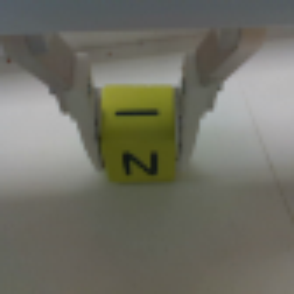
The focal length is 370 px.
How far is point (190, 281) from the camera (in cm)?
16.0
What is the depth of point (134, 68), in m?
0.235
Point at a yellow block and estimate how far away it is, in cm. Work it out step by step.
Pixel: (145, 145)
Endpoints: (140, 85), (140, 180)
Size in the image = 180 - 85 = 95 px
True size: about 4.5 cm
Distance from the camera = focal length * true size / size in the image = 370 * 4.5 / 95 = 17.5 cm
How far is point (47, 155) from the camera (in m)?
0.200
